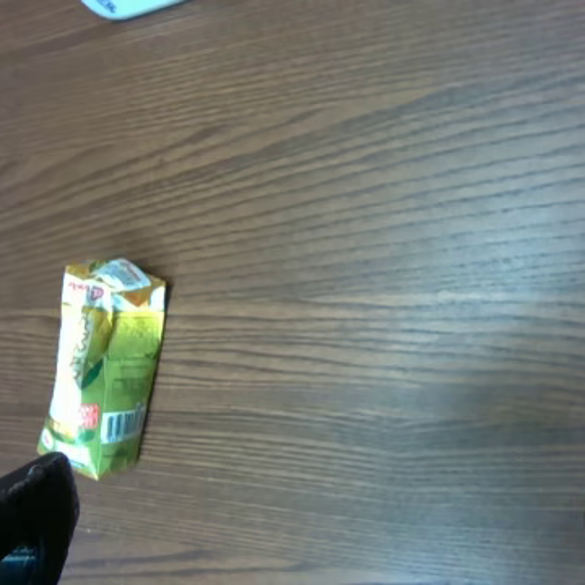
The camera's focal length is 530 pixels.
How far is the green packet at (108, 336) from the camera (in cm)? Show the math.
True size: about 13.9 cm
Edge pixels: (87, 476), (120, 259)
Size in the image = sqrt((120 - 87)^2 + (476 - 259)^2) = 219 px
Distance from the camera = focal length * true size / size in the image = 530 * 13.9 / 219 = 33.6 cm
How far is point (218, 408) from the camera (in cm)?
34.7
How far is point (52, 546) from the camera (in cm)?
8.7
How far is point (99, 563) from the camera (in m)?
0.372
